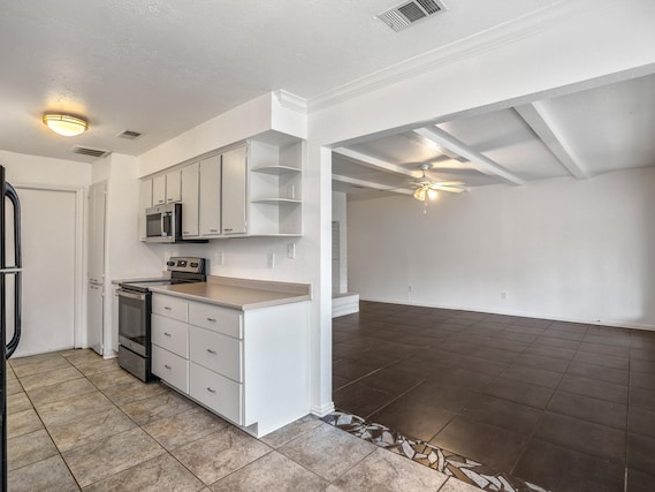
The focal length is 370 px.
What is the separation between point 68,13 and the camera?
5.94 feet

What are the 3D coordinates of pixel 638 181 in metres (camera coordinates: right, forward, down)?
(4.63, 5.48, -0.96)

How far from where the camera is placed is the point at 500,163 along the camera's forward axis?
5.07m

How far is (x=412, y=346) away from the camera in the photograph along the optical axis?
15.3ft

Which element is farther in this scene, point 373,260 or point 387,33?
point 373,260

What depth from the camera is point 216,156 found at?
10.9 feet

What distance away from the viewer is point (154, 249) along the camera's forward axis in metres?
4.74

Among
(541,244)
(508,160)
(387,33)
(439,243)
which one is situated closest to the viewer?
(387,33)

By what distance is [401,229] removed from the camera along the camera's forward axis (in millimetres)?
8142

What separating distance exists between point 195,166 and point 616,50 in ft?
10.7

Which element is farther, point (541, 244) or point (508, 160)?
point (541, 244)

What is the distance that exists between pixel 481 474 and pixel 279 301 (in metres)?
1.59

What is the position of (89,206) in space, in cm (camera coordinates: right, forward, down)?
(-302, 476, -50)

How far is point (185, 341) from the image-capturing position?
9.79 ft

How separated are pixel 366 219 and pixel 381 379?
562 cm

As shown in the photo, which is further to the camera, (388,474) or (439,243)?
(439,243)

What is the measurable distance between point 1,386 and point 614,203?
23.4 ft

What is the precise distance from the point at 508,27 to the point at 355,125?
1092 mm

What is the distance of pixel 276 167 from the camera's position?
9.55 feet

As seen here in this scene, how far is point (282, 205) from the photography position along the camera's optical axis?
3.17m

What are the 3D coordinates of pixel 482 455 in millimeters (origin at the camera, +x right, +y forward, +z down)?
(941, 2237, 1268)

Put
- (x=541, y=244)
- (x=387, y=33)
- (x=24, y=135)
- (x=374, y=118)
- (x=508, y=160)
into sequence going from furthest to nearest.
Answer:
1. (x=541, y=244)
2. (x=508, y=160)
3. (x=24, y=135)
4. (x=374, y=118)
5. (x=387, y=33)

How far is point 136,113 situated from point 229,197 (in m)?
1.03
